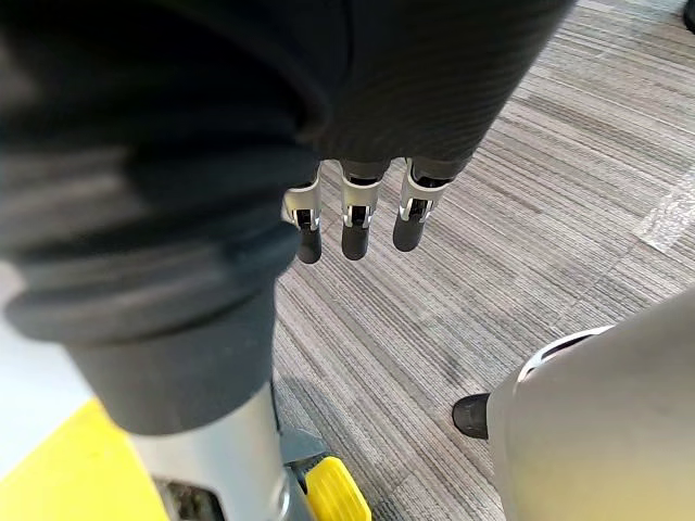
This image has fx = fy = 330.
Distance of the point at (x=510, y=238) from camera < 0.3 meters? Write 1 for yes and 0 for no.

0

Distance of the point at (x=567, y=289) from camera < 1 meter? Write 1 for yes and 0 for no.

1

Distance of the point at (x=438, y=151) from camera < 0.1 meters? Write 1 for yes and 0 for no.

1

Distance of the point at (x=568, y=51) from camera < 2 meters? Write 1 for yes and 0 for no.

1

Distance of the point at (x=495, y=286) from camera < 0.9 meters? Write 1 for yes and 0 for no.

1

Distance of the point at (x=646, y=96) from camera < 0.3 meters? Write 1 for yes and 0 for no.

0

